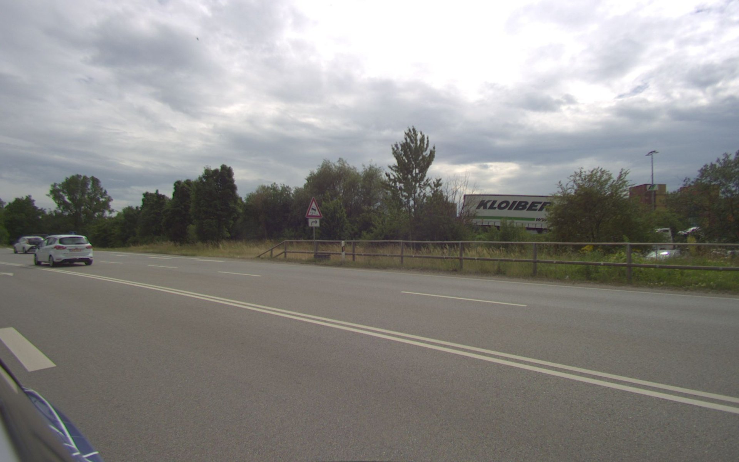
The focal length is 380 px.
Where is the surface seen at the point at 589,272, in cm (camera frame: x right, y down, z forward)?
(719, 130, 1221)

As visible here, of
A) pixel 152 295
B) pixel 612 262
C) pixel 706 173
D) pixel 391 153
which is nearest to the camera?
pixel 152 295

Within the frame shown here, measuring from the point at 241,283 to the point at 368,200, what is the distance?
113 ft

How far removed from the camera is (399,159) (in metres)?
28.0

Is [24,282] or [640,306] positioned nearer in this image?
[640,306]

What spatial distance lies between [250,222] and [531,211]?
35267 millimetres

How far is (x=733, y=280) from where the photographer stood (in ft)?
31.7

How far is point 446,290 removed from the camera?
10188mm

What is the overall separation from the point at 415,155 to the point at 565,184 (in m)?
10.3

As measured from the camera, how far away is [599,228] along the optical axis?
18.7 meters

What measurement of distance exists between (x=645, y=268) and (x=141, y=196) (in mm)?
68293

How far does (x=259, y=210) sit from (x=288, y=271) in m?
32.3

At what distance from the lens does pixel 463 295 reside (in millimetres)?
9235

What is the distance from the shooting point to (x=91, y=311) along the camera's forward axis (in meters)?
7.57

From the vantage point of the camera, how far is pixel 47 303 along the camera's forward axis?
8.56 meters

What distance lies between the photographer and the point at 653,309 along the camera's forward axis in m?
7.30

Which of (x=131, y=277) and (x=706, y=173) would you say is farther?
(x=706, y=173)

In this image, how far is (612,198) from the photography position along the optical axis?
59.8 feet

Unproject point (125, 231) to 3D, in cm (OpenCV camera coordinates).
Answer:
(-3687, 35, 5949)

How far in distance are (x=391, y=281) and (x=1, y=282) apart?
13152 millimetres

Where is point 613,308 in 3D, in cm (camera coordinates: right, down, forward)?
(471, 144, 724)

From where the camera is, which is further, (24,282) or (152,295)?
(24,282)

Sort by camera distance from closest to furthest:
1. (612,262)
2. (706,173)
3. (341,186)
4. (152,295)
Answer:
(152,295) → (612,262) → (706,173) → (341,186)
